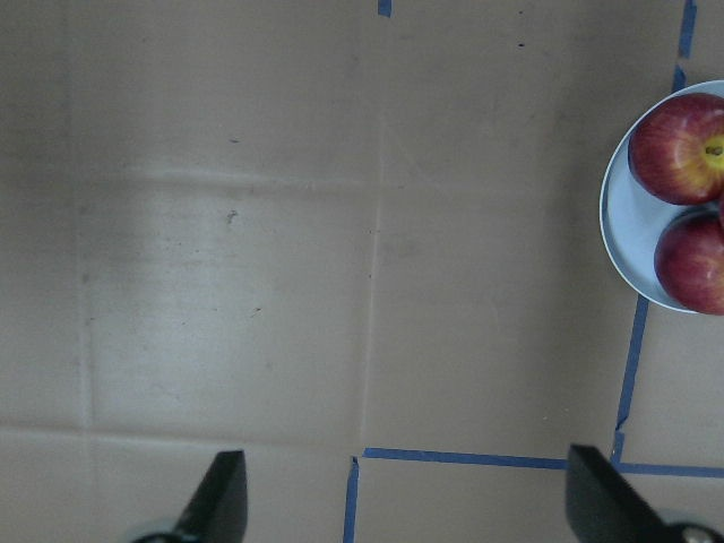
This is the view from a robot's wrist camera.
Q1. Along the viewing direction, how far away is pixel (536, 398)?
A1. Around 45.9 centimetres.

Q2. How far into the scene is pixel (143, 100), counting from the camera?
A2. Close to 41.2 centimetres.

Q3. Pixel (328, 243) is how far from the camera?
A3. Roughly 43.3 centimetres.

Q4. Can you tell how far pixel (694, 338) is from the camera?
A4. Maybe 44.7 centimetres.

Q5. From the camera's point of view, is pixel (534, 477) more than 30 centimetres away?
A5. Yes.

